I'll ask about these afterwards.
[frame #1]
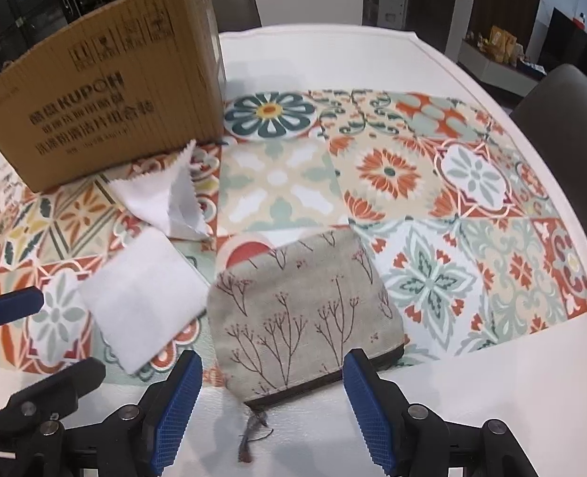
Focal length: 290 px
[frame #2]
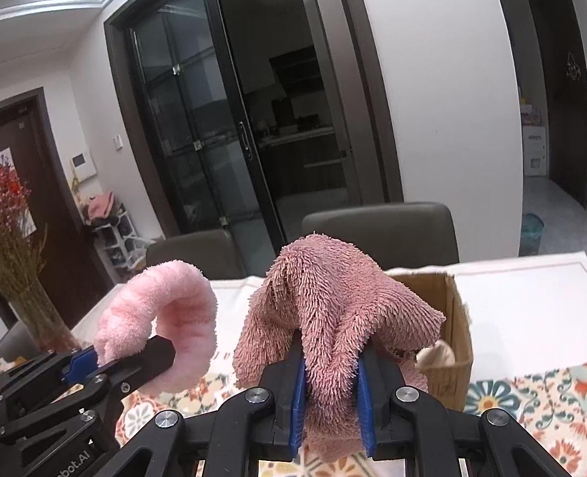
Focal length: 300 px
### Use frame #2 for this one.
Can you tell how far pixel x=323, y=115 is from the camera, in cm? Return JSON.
{"answer_cm": 340.0}

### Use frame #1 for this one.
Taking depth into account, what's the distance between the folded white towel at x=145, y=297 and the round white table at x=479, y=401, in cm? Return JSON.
{"answer_cm": 22.2}

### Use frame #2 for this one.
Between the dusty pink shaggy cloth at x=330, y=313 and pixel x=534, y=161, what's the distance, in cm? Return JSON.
{"answer_cm": 364.8}

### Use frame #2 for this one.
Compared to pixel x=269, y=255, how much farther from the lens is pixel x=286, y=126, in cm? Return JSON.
{"answer_cm": 170.8}

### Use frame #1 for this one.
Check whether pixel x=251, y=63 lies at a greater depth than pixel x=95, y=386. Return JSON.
{"answer": true}

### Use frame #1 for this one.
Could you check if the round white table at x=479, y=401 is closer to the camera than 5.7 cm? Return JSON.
{"answer": false}

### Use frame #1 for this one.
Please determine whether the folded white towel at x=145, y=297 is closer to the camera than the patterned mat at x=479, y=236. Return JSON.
{"answer": true}

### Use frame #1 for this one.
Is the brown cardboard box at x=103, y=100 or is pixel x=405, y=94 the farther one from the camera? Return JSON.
{"answer": "pixel x=405, y=94"}

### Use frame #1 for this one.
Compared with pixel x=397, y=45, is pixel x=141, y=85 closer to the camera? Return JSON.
{"answer": true}

